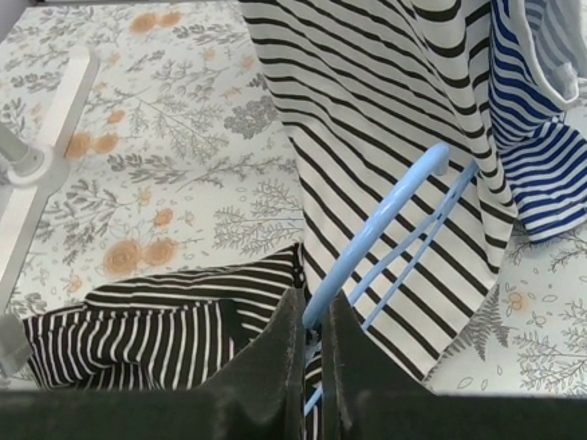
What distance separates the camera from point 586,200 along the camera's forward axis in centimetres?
39.2

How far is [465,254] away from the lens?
362 mm

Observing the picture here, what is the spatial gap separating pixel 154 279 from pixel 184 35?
35.0cm

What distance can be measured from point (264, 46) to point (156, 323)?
0.23 m

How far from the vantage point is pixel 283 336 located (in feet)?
0.34

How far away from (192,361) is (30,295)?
229 millimetres

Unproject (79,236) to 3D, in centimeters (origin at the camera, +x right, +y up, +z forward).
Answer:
(-21.8, -1.7, 54.7)

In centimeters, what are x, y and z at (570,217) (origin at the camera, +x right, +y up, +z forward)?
(20.9, 0.2, 38.7)

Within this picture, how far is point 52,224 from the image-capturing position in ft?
1.86

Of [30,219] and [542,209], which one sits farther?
[30,219]

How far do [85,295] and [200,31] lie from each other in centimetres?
36.6

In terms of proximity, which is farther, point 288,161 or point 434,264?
point 288,161

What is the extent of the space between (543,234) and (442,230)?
0.08m

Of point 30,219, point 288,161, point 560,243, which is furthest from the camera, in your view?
point 30,219

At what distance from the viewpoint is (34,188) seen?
572 mm

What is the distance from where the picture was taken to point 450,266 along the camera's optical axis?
1.201 ft

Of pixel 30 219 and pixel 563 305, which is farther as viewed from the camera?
pixel 30 219

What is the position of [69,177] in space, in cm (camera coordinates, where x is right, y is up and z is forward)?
(-24.8, 4.7, 59.7)

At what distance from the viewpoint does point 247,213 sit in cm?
50.0

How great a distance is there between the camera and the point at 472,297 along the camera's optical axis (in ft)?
1.17

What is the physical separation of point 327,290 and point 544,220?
12.07 inches

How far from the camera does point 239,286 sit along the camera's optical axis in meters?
0.41

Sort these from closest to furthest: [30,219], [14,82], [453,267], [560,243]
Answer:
[453,267]
[560,243]
[30,219]
[14,82]
